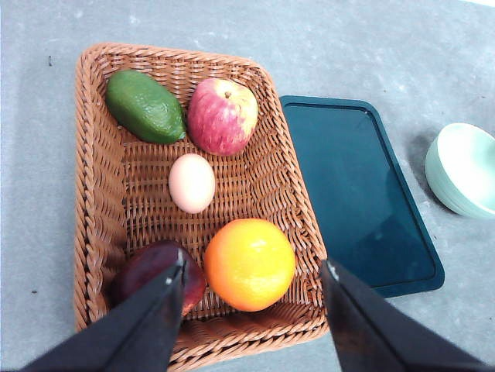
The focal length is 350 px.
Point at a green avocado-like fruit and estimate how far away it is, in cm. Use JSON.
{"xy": [141, 105], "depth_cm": 32.4}
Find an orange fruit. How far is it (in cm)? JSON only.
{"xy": [250, 257], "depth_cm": 27.6}
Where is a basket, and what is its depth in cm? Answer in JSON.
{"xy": [126, 211], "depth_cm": 32.6}
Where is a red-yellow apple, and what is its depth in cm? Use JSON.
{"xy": [222, 112], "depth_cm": 32.8}
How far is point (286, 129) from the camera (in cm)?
36.6
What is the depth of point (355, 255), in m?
0.391
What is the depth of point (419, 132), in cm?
53.8
